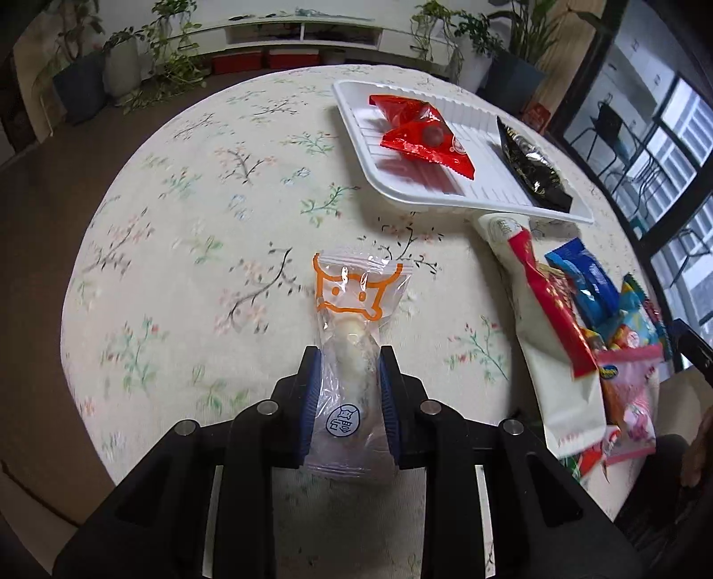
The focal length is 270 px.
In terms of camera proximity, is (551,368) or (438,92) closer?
(551,368)

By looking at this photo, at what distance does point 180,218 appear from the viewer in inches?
6.18

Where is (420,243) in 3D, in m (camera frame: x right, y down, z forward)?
(0.049, -0.028, 0.177)

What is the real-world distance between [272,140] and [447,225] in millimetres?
162

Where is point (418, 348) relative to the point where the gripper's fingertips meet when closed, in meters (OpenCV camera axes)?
(0.038, -0.001, 0.012)

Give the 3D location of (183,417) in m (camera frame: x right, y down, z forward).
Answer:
(-0.079, 0.064, 0.104)

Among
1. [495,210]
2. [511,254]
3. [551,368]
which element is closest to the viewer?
[551,368]

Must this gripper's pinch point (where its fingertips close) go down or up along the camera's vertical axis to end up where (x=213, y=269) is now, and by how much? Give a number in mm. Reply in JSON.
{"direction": "up", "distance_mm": 44}

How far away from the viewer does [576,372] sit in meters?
0.099

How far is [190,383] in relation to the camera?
0.113 metres

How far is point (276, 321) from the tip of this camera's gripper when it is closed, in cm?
4.0

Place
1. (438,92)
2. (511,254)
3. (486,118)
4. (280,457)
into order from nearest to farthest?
(280,457) < (511,254) < (486,118) < (438,92)

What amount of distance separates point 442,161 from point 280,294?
0.149 metres

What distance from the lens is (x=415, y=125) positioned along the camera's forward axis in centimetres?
17.8

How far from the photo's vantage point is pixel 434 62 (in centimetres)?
130.9

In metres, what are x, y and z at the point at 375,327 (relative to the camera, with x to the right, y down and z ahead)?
(0.013, 0.020, 0.130)

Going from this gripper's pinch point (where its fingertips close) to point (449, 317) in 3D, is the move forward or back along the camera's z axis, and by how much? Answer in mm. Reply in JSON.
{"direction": "forward", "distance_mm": 24}

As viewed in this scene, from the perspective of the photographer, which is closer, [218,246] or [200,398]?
[200,398]

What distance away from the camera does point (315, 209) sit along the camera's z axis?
177 millimetres

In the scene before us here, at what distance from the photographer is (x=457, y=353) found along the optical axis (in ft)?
0.472

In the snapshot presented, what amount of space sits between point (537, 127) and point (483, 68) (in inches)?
23.42

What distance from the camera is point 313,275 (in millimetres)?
153

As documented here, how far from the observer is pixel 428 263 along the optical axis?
0.560 ft

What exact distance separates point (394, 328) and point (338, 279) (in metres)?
0.044

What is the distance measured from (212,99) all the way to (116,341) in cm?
29.1

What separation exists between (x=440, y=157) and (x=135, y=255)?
0.224 m

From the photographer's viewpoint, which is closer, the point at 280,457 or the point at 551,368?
the point at 280,457
